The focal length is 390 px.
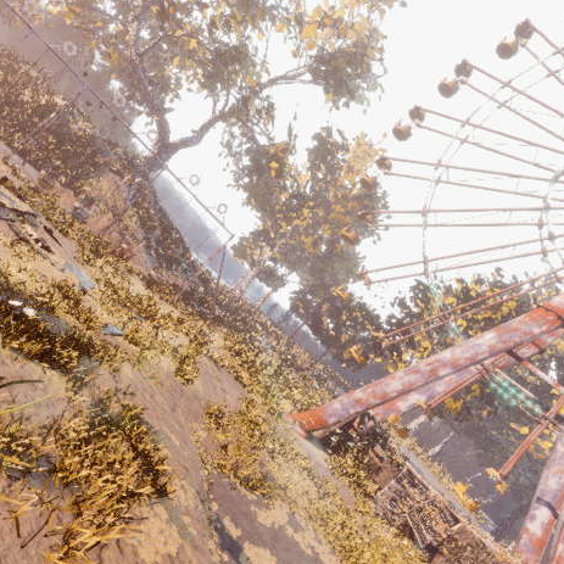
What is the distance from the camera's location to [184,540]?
6.45 m

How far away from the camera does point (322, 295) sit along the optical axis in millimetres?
60352

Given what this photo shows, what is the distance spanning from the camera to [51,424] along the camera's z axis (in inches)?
227

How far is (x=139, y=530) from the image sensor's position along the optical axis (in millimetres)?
5794

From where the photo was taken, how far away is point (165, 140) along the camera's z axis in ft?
125

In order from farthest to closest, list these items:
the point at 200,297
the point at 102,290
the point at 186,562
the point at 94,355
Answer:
the point at 200,297 → the point at 102,290 → the point at 94,355 → the point at 186,562

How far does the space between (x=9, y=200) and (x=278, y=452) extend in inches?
561

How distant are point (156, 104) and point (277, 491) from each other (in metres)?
33.5

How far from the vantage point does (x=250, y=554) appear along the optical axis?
8.72 metres

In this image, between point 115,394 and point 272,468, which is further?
point 272,468

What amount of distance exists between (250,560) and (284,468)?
6.56 m

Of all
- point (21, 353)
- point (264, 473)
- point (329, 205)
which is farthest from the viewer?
point (329, 205)

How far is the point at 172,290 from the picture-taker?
90.8ft

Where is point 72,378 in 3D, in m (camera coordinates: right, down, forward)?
(-4.33, 2.00, 7.62)

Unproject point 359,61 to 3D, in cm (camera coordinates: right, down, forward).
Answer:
(728, -2090, 4001)

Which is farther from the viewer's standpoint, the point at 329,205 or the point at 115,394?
the point at 329,205

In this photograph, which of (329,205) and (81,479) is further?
(329,205)

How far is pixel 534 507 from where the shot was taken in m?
24.8

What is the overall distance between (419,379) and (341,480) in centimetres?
760

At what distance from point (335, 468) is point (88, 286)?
15.8m

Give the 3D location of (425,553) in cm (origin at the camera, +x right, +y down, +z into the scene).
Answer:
(857, 1633, 2261)

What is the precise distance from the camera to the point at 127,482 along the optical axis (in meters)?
6.52

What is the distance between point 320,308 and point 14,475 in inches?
2371
